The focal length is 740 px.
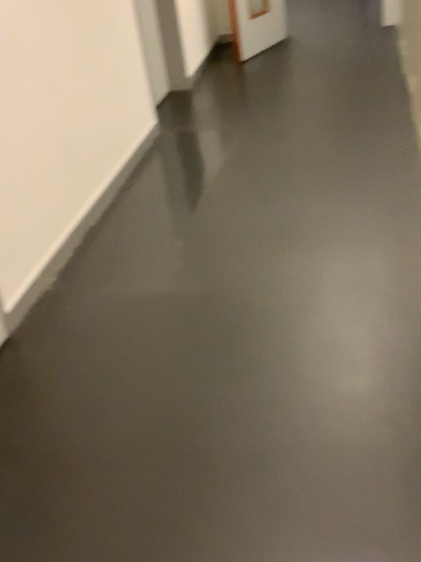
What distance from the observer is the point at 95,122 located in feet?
13.0

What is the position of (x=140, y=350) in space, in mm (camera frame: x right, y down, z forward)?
(-239, 236, 2551)

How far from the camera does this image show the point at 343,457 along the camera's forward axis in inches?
76.8

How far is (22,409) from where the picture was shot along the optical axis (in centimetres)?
235

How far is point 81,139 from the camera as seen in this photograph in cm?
374

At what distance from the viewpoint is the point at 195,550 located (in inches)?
69.1

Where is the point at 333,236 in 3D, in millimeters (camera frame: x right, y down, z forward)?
(522, -189, 3119)

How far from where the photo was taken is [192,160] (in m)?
4.18

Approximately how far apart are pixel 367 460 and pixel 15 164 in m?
1.86

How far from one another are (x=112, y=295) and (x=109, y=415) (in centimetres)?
76

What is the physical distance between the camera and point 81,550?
181cm

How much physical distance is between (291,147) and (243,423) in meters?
2.42

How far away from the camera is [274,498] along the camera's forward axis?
1.86 m

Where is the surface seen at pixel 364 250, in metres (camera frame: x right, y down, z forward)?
(0.62, -0.12, 2.96)

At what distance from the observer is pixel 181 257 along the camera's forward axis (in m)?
3.14

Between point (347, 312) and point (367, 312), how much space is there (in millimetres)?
72
